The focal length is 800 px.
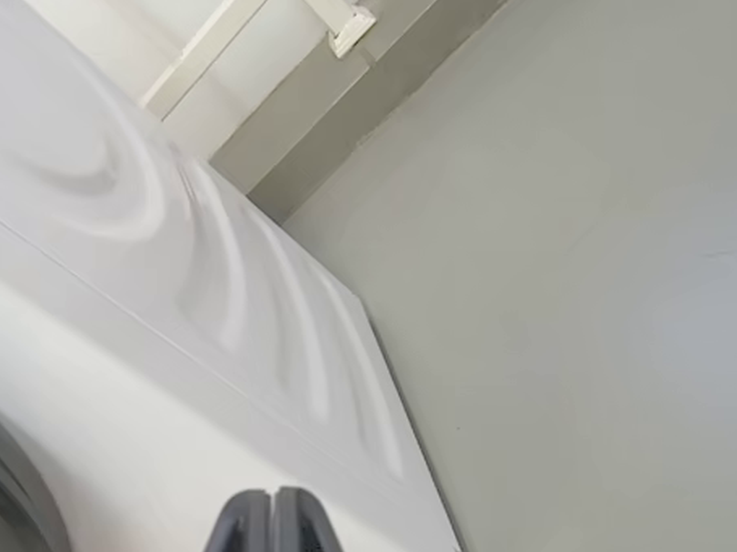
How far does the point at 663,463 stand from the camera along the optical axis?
1.986ft

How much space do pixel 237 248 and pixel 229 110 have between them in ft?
2.486

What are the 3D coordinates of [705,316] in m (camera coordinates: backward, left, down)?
(-0.670, -0.257, 0.035)

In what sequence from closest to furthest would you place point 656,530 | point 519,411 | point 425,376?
point 656,530, point 519,411, point 425,376

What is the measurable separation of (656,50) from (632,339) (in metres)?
0.373

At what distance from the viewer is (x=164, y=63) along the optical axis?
138.2 cm

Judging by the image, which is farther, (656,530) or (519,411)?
(519,411)

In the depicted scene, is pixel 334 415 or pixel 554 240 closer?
pixel 334 415

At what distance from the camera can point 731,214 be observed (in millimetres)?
723

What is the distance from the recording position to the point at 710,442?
59.1 cm

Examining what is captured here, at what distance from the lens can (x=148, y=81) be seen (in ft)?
4.528

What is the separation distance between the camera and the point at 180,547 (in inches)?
19.82

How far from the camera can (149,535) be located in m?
0.494

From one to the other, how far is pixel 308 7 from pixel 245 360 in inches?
37.81

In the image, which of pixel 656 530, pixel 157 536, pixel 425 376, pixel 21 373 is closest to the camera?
pixel 21 373

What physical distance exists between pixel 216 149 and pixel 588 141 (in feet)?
2.438

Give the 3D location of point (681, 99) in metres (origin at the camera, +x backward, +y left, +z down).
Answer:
(-0.860, -0.291, -0.161)

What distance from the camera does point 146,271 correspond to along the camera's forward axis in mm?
550

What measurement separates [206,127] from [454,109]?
1.618 feet

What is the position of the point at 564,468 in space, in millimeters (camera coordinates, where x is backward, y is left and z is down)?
(-657, -156, 155)

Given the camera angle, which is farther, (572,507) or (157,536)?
(572,507)

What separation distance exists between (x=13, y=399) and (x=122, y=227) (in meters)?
0.179

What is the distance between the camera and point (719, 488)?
1.850 feet
